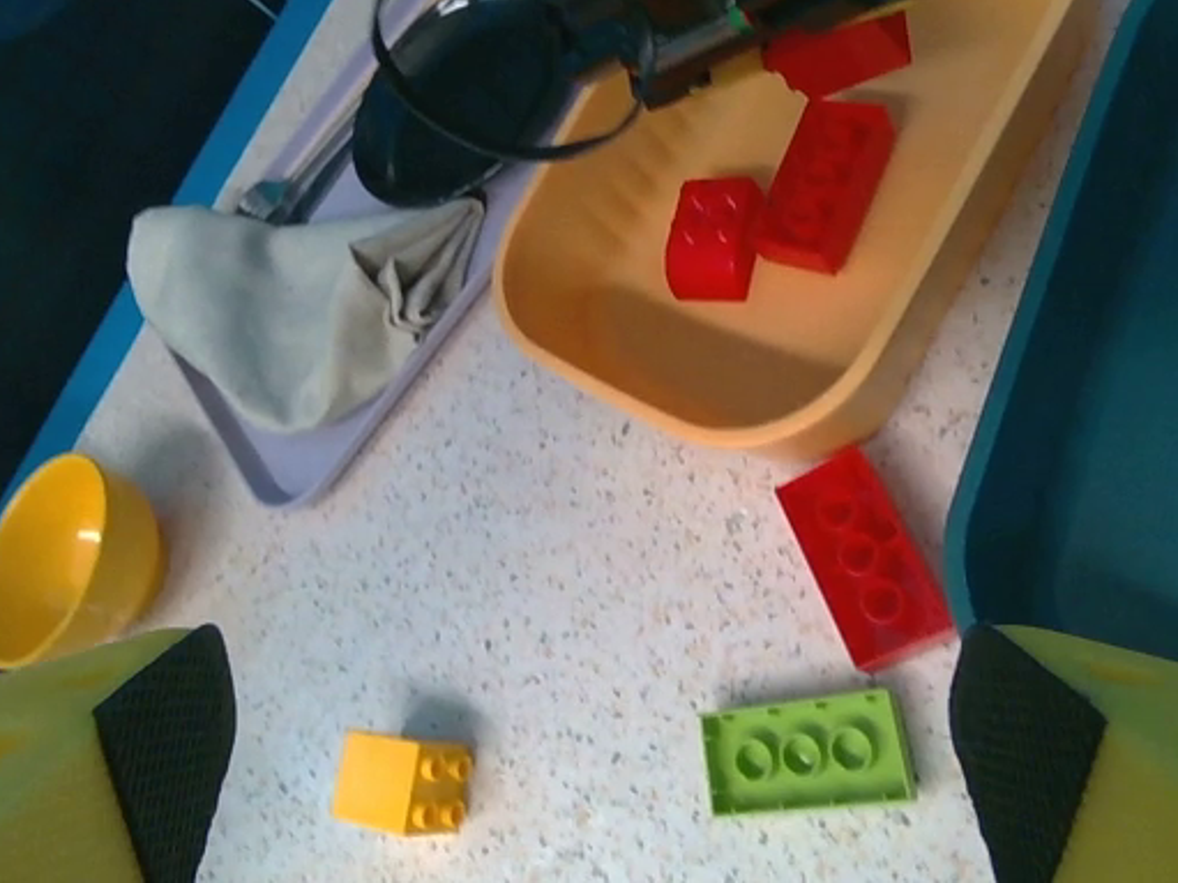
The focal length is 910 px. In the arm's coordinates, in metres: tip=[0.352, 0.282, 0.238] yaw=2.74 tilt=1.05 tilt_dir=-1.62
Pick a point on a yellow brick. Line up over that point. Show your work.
Yellow brick: at (404, 782)
Going straight down, the gripper lands at: (978, 765)
Error right in the picture ≈ -0.195 m
Error up in the picture ≈ -0.001 m
Picture right, in the arm's axes = (cos(yaw), sin(yaw)) = (cos(2.74), sin(2.74)) = (-0.920, 0.391)
Picture up, in the arm's axes = (-sin(yaw), cos(yaw)) = (-0.391, -0.920)
Move = error right · picture right + error up · picture up = -0.195 · (-0.920, 0.391) + (-0.001) · (-0.391, -0.920) = (0.180, -0.075) m
Goal = tip + move = (0.352, 0.282) + (0.180, -0.075) = (0.532, 0.207) m
Distance to move = √(0.180² + (-0.075)²) = 0.195 m
Already lined up (within 0.02 m)? 0.195 ≥ 0.02, so no
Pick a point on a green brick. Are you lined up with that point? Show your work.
Green brick: at (808, 750)
Going straight down, the gripper lands at: (978, 765)
Error right in the picture ≈ -0.048 m
Error up in the picture ≈ 0.006 m
Picture right, in the arm's axes = (cos(yaw), sin(yaw)) = (cos(2.74), sin(2.74)) = (-0.920, 0.391)
Picture up, in the arm's axes = (-sin(yaw), cos(yaw)) = (-0.391, -0.920)
Move = error right · picture right + error up · picture up = -0.048 · (-0.920, 0.391) + 0.006 · (-0.391, -0.920) = (0.042, -0.024) m
Goal = tip + move = (0.352, 0.282) + (0.042, -0.024) = (0.394, 0.258) m
Distance to move = √(0.042² + (-0.024)²) = 0.048 m
Lined up (within 0.02 m)? 0.048 ≥ 0.02, so no
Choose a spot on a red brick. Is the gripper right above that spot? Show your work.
Red brick: at (867, 554)
Going straight down, the gripper lands at: (978, 765)
Error right in the picture ≈ -0.019 m
Error up in the picture ≈ 0.062 m
Picture right, in the arm's axes = (cos(yaw), sin(yaw)) = (cos(2.74), sin(2.74)) = (-0.920, 0.391)
Picture up, in the arm's axes = (-sin(yaw), cos(yaw)) = (-0.391, -0.920)
Move = error right · picture right + error up · picture up = -0.019 · (-0.920, 0.391) + 0.062 · (-0.391, -0.920) = (-0.007, -0.064) m
Goal = tip + move = (0.352, 0.282) + (-0.007, -0.064) = (0.345, 0.218) m
Distance to move = √((-0.007)² + (-0.064)²) = 0.064 m
Lined up (within 0.02 m)? 0.064 ≥ 0.02, so no
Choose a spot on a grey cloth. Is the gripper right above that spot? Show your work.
Grey cloth: at (287, 296)
Going straight down, the gripper lands at: (978, 765)
Error right in the picture ≈ -0.313 m
Error up in the picture ≈ 0.246 m
Picture right, in the arm's axes = (cos(yaw), sin(yaw)) = (cos(2.74), sin(2.74)) = (-0.920, 0.391)
Picture up, in the arm's axes = (-sin(yaw), cos(yaw)) = (-0.391, -0.920)
Move = error right · picture right + error up · picture up = -0.313 · (-0.920, 0.391) + 0.246 · (-0.391, -0.920) = (0.192, -0.349) m
Goal = tip + move = (0.352, 0.282) + (0.192, -0.349) = (0.544, -0.067) m
Distance to move = √(0.192² + (-0.349)²) = 0.398 m
Lined up (within 0.02 m)? 0.398 ≥ 0.02, so no
